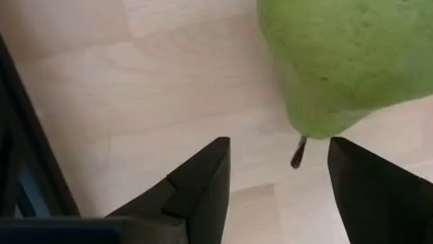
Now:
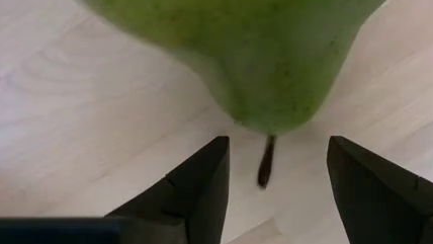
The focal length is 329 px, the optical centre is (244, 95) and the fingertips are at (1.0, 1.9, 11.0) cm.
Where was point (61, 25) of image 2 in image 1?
[192, 19]
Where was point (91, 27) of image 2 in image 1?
[211, 27]
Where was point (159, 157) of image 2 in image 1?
[218, 124]
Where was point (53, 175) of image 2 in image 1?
[141, 113]
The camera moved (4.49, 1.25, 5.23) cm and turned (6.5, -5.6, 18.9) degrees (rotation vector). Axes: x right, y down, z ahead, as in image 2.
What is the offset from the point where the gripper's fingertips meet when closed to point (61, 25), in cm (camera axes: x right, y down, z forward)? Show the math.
Match in image 1: (192, 19)
Lens distortion: small
Corrected for the turn = (192, 19) rotated by (-6.5, 5.6, -18.9) degrees = (210, 73)
Disparity in x = 210 - 61 = 149 px
Pixels from centre = 210 - 244 = -34 px
Depth = (focal length * move right - pixels from centre * move ahead) / disparity = (329 * 4.49 - (-34) * 5.23) / 149 = (1477.21 - (-177.82)) / 149 = 1655.03 / 149 = 11.1 cm
Right of the camera = (x - centre x) * depth / focal length = (61 - 244) * 11.1 / 329 = -6.2 cm
Down from the camera = (y - centre y) * depth / focal length = (25 - 95) * 11.1 / 329 = -2.4 cm
From the fingertips = (right, down, depth) - fingertips = (-6.2, -2.4, 11.1) - (1.0, 1.9, 11.0) = (-7.2, -4.3, 0.1) cm
Between the fingers? no
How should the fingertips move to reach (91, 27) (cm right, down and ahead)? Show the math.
Match in image 1: (211, 27)
Lens distortion: small
Corrected for the turn = (211, 27) rotated by (-6.5, 5.6, -18.9) degrees = (229, 74)
Disparity in x = 229 - 91 = 138 px
Pixels from centre = 229 - 244 = -15 px
Depth = (focal length * move right - pixels from centre * move ahead) / disparity = (329 * 4.49 - (-15) * 5.23) / 138 = (1477.21 - (-78.45)) / 138 = 1555.66 / 138 = 11.3 cm
Right of the camera = (x - centre x) * depth / focal length = (91 - 244) * 11.3 / 329 = -5.3 cm
Down from the camera = (y - centre y) * depth / focal length = (27 - 95) * 11.3 / 329 = -2.3 cm
From the fingertips = (right, down, depth) - fingertips = (-5.3, -2.3, 11.3) - (1.0, 1.9, 11.0) = (-6.3, -4.2, 0.3) cm
Between the fingers? no
